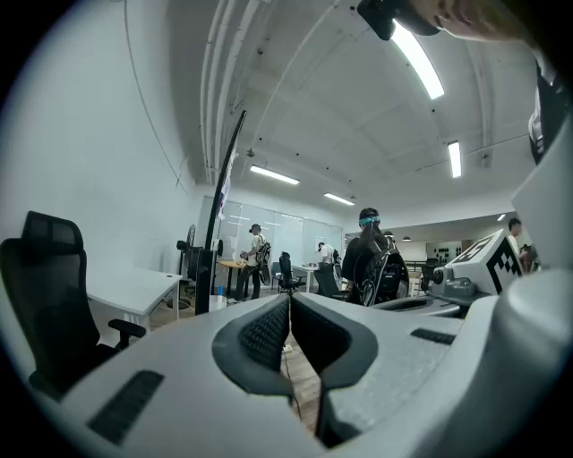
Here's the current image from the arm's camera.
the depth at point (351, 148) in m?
2.92

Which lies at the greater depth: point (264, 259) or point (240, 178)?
point (240, 178)

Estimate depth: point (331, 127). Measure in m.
2.43

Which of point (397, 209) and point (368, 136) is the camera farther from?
point (397, 209)

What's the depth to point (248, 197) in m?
3.75

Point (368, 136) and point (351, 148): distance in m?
0.54

